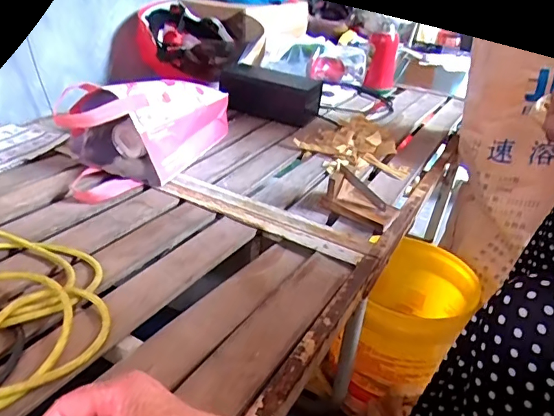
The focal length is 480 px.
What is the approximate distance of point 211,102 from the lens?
0.883 meters

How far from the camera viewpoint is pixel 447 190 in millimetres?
1402

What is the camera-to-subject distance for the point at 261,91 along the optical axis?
1.019 meters

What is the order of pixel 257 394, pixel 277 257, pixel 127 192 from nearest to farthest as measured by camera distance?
pixel 257 394 < pixel 277 257 < pixel 127 192

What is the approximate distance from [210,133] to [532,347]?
66.8 centimetres

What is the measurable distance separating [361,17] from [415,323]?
1.349m

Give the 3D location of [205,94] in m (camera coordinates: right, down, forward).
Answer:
(-0.134, -0.212, 0.896)

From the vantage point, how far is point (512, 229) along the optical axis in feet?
3.113

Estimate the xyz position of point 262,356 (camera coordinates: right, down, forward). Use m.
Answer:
(-0.014, 0.145, 0.467)

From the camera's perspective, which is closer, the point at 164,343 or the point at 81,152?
the point at 164,343

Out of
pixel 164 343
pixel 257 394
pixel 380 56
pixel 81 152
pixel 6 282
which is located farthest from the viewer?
pixel 380 56

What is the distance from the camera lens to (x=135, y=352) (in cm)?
47.0

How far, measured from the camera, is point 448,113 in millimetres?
1251

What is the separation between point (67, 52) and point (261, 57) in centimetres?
50.4

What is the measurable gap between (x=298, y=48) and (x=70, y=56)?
564 millimetres

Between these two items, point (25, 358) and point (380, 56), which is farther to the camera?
point (380, 56)

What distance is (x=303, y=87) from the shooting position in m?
1.013

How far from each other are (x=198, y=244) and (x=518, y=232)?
2.148ft

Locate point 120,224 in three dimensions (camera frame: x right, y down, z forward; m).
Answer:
(-0.220, 0.023, 0.671)

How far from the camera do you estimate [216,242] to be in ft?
2.136

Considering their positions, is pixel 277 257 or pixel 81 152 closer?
pixel 277 257

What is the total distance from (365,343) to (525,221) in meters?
0.406

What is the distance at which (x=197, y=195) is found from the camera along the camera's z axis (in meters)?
0.769
